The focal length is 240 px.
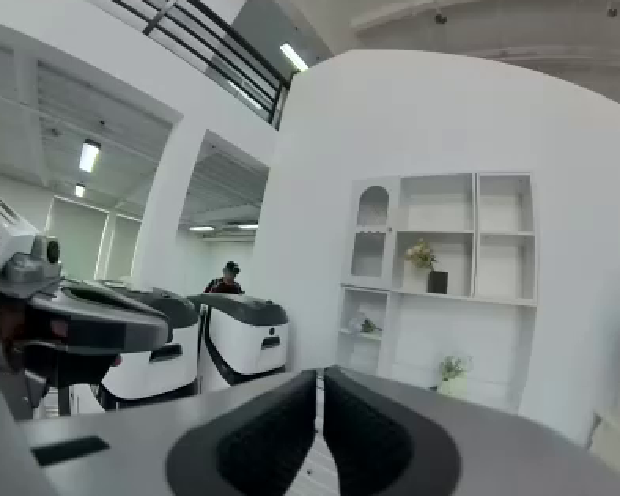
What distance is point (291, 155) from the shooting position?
2.217 metres

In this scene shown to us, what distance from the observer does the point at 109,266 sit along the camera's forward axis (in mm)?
4714

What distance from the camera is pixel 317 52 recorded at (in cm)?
341.3

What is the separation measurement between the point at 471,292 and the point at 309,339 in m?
1.122

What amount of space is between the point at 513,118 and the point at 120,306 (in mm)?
1954

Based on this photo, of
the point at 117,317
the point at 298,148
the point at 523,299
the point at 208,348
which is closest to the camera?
the point at 117,317

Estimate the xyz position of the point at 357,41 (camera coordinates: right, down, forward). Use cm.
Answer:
(90.8, -412.5, 384.8)

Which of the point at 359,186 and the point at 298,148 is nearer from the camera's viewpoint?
the point at 359,186

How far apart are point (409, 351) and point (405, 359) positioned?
0.184 feet

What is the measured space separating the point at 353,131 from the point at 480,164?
1.022 m

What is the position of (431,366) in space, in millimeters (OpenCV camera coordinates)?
(682, 664, 1155)

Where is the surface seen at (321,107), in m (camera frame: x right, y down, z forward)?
(0.105, -1.363, 2.129)

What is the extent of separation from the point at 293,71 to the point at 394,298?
3.062m

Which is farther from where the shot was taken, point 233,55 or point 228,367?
point 233,55

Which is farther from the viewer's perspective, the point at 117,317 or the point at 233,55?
the point at 233,55

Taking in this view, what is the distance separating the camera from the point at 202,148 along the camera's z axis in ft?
7.577

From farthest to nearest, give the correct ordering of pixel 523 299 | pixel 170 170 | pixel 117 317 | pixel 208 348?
1. pixel 170 170
2. pixel 208 348
3. pixel 523 299
4. pixel 117 317

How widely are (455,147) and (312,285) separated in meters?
1.375

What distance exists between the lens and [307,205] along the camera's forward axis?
1.937m

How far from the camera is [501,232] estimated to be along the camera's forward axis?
0.909m

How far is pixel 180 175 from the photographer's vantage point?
1652 millimetres

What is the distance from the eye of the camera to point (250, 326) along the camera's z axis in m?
1.298

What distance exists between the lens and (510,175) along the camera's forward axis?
0.924 m
